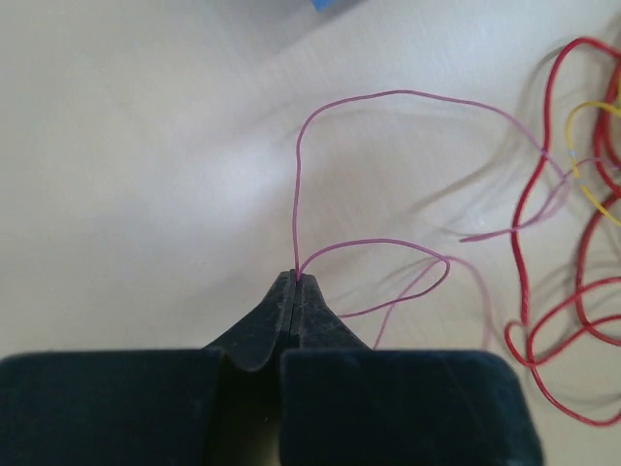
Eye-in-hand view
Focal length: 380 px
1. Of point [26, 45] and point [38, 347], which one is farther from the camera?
point [38, 347]
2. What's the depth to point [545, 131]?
approx. 0.184m
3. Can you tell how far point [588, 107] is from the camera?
approx. 0.182m
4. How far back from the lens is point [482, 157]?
approx. 0.186m
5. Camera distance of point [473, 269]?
approx. 0.198m
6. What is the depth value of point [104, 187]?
approx. 0.185m
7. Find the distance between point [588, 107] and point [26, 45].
approx. 0.264m
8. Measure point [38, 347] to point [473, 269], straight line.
approx. 0.236m
